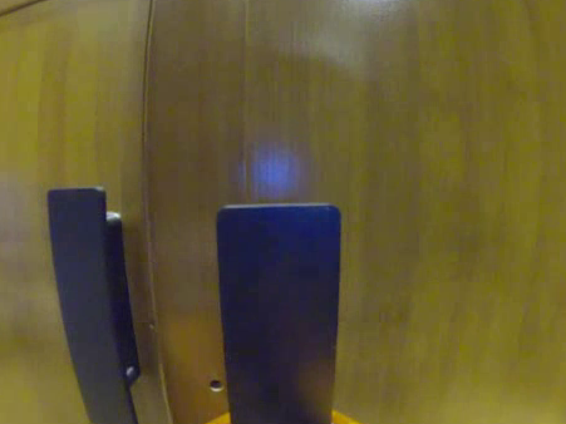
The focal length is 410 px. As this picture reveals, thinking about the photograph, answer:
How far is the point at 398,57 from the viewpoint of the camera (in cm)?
13.5

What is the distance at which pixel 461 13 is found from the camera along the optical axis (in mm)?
130

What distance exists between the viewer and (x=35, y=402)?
0.607 ft

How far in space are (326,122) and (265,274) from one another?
72 millimetres

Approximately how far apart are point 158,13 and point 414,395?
211mm

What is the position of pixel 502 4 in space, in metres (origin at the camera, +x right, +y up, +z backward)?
(0.090, 0.102, -0.129)

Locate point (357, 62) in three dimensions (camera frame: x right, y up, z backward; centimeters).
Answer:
(2.7, 6.3, -13.7)

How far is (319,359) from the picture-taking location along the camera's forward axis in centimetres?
9.7

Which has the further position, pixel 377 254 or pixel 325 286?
pixel 377 254

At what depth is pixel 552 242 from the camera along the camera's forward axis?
0.463 feet

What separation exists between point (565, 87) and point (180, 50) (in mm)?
155

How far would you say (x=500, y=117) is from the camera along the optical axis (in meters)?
0.14

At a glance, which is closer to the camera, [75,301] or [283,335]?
[283,335]

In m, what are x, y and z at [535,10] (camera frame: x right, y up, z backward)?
(0.107, 0.104, -0.128)

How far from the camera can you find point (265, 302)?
0.317ft

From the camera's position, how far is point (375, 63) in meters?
0.14

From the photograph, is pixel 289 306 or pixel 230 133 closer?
pixel 289 306

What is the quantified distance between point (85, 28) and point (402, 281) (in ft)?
0.59

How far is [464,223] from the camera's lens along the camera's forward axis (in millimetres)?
142

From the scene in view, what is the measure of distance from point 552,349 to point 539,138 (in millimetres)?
111

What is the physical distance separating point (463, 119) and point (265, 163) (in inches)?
2.99
